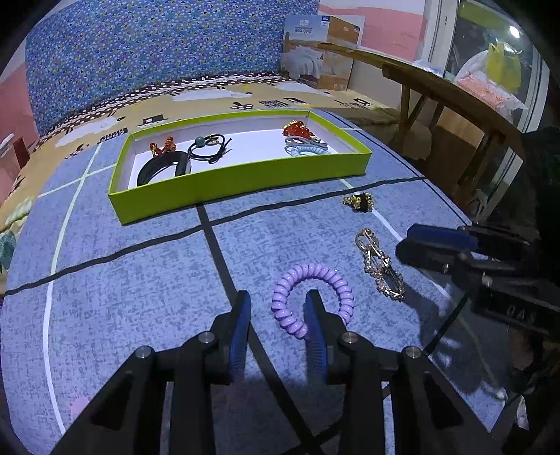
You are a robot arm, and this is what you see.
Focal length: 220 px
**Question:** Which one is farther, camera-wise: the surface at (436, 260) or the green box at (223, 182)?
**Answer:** The green box at (223, 182)

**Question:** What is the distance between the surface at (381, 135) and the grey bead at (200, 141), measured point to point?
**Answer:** 707 millimeters

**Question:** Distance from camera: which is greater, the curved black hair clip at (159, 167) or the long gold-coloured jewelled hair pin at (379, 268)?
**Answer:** The curved black hair clip

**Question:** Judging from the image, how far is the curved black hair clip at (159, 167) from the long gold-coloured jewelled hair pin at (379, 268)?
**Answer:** 236 millimeters

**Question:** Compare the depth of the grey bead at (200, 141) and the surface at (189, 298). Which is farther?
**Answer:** The grey bead at (200, 141)

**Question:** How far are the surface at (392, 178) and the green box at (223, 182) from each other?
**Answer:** 220 millimeters

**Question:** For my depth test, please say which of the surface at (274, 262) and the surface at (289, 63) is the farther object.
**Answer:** The surface at (289, 63)

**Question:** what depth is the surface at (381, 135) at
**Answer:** 674 millimeters

